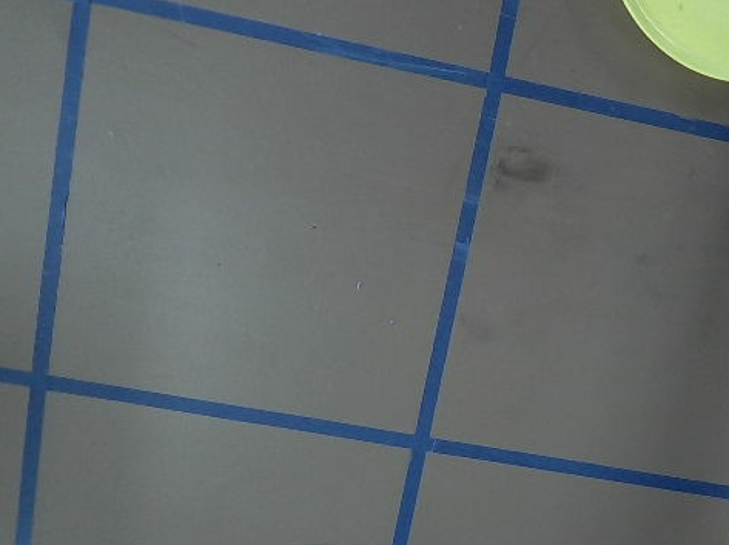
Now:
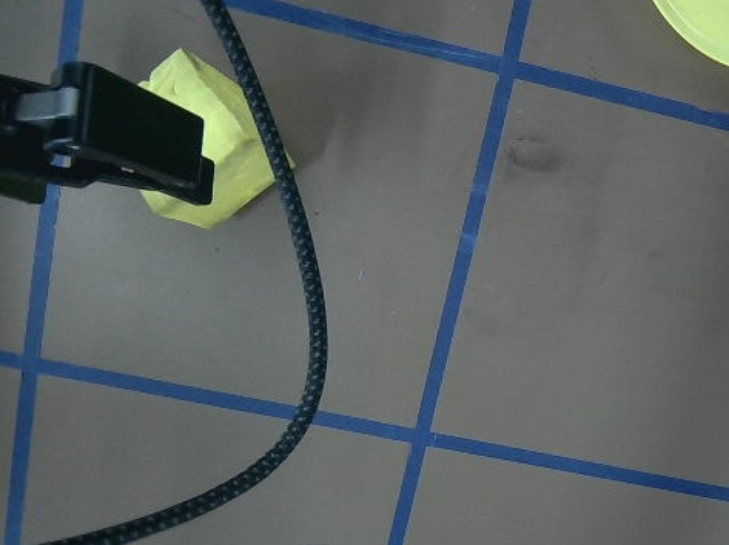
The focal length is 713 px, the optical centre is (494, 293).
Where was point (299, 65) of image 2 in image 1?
[295, 85]
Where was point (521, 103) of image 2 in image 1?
[509, 116]
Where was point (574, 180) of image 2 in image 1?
[561, 189]
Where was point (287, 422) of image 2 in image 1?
[289, 431]
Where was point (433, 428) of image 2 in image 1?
[433, 434]
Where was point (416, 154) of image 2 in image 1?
[410, 168]
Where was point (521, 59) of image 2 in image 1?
[508, 74]
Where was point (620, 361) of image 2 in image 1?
[612, 362]
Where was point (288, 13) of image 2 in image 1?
[284, 36]
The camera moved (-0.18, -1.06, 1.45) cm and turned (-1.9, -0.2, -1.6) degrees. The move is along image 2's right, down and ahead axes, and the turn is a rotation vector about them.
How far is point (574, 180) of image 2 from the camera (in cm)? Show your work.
Match in image 1: (561, 189)
Lens distortion: small
Without the rotation = (561, 189) rotated by (1.9, 0.2, 1.6) degrees = (567, 167)
Disparity in y = 167 - 180 = -13 px
Pixels from centre = 167 - 293 = -126 px
Depth = (focal length · move down - pixels from centre · move ahead) / disparity = (713 · (-1.06) - (-126) · 1.45) / (-13) = (-755.78 - (-182.7)) / (-13) = -573.08 / (-13) = 44.1 cm
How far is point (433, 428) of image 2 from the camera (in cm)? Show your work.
Match in image 1: (433, 434)
Lens distortion: small
Without the rotation = (433, 434) rotated by (1.9, 0.2, 1.6) degrees = (432, 408)
Disparity in y = 408 - 428 = -20 px
Pixels from centre = 408 - 293 = 115 px
Depth = (focal length · move down - pixels from centre · move ahead) / disparity = (713 · (-1.06) - 115 · 1.45) / (-20) = (-755.78 - 166.75) / (-20) = -922.53 / (-20) = 46.1 cm
